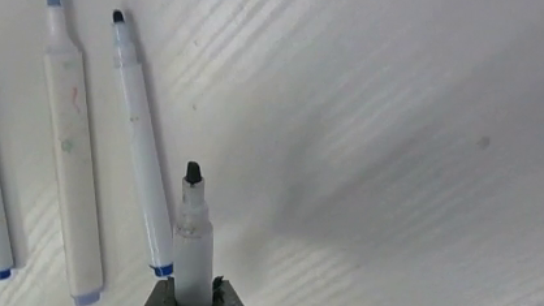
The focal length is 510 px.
Splitting the image down the middle and listing items per half, on which half's list, right or left, does the blue cap @ (82, 300) not appear? Format: JSON -> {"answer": "right"}
Suppose a tracker confused the two and placed the black cap @ (193, 169) at the blue cap @ (82, 300)'s location. In the image, is its error toward the right or left? Format: JSON -> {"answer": "left"}
In a re-render with exponential distance fog, which would show weaker contrast, the black cap @ (193, 169) or the blue cap @ (82, 300)? Format: JSON -> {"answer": "the blue cap"}
If a torch held at the camera lights two identical objects, which ends up lit more weakly, the blue cap @ (82, 300) or the black cap @ (193, 169)? Format: JSON -> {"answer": "the blue cap"}
